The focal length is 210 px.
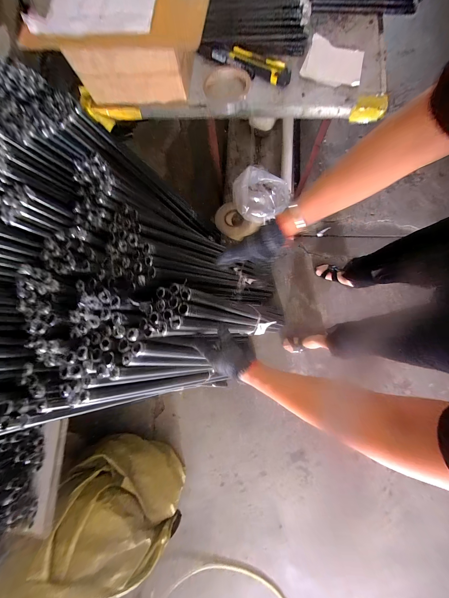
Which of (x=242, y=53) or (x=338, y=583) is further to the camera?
(x=338, y=583)

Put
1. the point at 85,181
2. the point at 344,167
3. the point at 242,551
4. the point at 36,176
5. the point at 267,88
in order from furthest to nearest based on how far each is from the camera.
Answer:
the point at 242,551 → the point at 85,181 → the point at 36,176 → the point at 267,88 → the point at 344,167

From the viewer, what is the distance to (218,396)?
3.893 feet

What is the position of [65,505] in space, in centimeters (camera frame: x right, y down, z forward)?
(-57.2, 74.3, 78.9)

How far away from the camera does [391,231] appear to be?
1.15 metres

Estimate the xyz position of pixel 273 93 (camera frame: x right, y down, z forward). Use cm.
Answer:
(9.5, -39.9, 38.1)

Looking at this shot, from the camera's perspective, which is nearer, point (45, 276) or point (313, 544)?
point (45, 276)

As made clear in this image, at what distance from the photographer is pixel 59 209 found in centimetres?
45.3

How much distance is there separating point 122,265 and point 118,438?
1040 millimetres

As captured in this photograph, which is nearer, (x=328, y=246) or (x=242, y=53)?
(x=242, y=53)

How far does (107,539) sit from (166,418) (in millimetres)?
430

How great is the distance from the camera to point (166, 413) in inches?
44.34

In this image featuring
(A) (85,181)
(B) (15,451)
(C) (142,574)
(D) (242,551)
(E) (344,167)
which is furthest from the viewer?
(D) (242,551)

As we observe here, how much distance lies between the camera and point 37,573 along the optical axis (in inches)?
27.69

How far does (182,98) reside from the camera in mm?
422

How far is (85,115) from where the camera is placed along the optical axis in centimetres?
42.4

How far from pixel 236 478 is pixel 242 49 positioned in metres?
1.56

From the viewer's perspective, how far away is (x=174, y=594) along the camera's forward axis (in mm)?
1005

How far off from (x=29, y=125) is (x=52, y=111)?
2.12 inches

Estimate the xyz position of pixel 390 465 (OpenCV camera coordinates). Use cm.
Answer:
(18.8, 18.6, 23.4)

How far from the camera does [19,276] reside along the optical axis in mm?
430

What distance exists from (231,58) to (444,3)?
592 millimetres

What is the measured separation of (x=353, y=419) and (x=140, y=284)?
0.44 m
